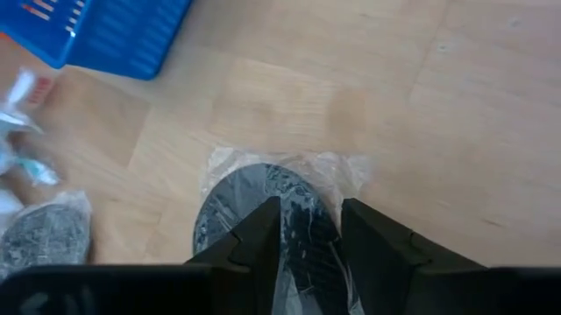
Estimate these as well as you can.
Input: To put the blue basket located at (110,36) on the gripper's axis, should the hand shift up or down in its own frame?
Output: Move the gripper up.
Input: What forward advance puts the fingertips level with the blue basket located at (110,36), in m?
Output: I'd say 0.032 metres.
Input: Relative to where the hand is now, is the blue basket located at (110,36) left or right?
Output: Left, as far as I can tell.
